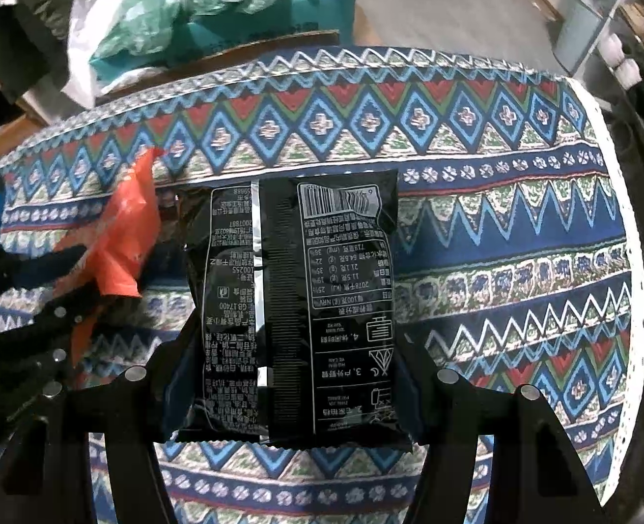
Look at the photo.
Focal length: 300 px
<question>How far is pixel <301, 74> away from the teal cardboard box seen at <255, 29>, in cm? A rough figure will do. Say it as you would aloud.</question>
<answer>Seventeen centimetres</answer>
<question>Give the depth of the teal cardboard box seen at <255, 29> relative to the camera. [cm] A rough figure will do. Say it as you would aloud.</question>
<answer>Twenty-seven centimetres</answer>
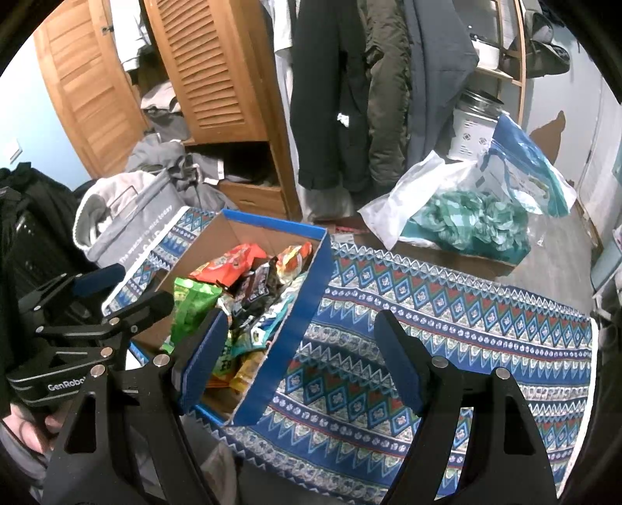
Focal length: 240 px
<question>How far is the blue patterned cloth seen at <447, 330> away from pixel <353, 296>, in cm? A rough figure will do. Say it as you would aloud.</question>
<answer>Eighteen centimetres</answer>
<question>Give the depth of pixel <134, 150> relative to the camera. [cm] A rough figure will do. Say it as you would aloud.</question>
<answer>Seventy-seven centimetres</answer>
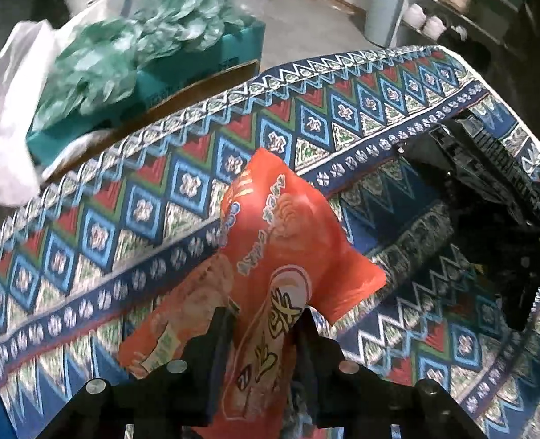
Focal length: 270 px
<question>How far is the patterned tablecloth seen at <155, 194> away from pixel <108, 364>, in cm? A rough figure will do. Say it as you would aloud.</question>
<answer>Twelve centimetres</answer>
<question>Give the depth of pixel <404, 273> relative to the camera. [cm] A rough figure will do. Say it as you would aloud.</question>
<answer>Seventeen centimetres</answer>
